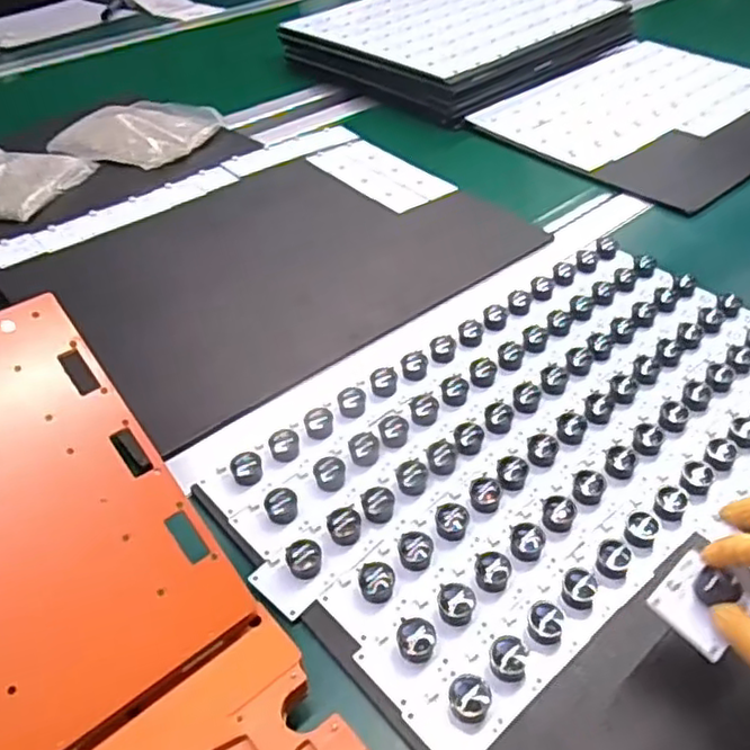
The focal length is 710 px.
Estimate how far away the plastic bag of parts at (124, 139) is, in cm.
92.6
